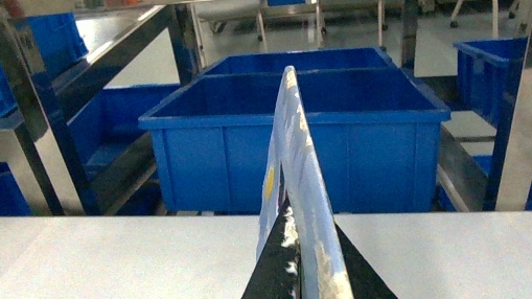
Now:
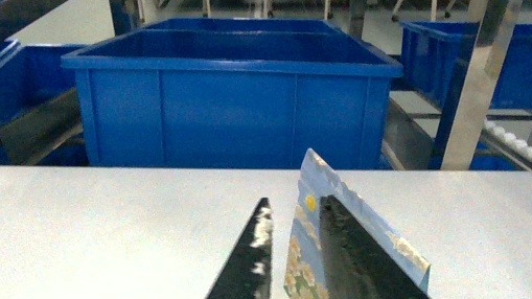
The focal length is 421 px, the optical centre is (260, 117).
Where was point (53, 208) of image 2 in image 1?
[140, 256]
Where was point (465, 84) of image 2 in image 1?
[512, 130]
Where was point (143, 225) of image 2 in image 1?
[217, 271]
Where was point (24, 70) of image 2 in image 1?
[101, 111]
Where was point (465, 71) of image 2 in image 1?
[511, 119]
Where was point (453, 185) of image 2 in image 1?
[507, 227]
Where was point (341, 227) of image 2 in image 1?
on the gripper
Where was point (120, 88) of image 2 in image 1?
[190, 143]
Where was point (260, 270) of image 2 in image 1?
on the gripper
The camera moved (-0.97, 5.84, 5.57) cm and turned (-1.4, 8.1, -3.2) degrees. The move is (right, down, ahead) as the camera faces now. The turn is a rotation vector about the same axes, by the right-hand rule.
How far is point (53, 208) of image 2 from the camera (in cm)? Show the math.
In image 1: (140, 256)
Lens distortion: small
Without the rotation = (140, 256) rotated by (1.4, -8.1, 3.2) degrees = (66, 243)
Parallax in y = 243 − 208 = 35 px
Pixels from centre = 243 − 117 = 126 px
Depth = (focal length × move down − pixels from centre × move ahead) ÷ parallax = (421 × 5.84 − 126 × 5.57) ÷ 35 = (2458.64 − 701.82) ÷ 35 = 1756.82 ÷ 35 = 50.2 cm
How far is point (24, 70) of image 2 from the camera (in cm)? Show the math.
In image 1: (101, 111)
Lens distortion: small
Without the rotation = (101, 111) rotated by (1.4, -8.1, 3.2) degrees = (29, 89)
Parallax in y = 89 − 70 = 19 px
Pixels from centre = 89 − 117 = -28 px
Depth = (focal length × move down − pixels from centre × move ahead) ÷ parallax = (421 × 5.84 − (-28) × 5.57) ÷ 19 = (2458.64 − (-155.96)) ÷ 19 = 2614.6 ÷ 19 = 137.6 cm
